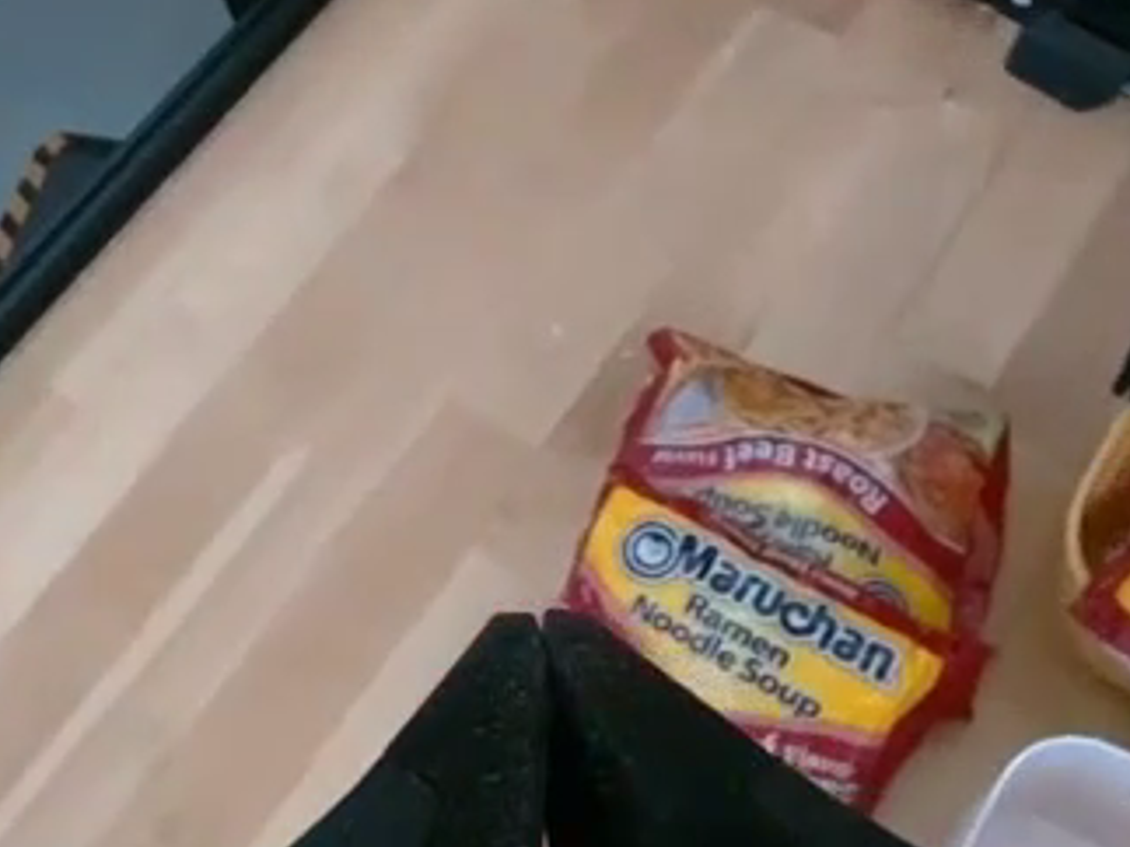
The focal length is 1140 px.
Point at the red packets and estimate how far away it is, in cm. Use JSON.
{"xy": [802, 572], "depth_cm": 38.1}
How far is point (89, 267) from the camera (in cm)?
56.3
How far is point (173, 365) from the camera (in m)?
0.548
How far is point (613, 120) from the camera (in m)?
0.545
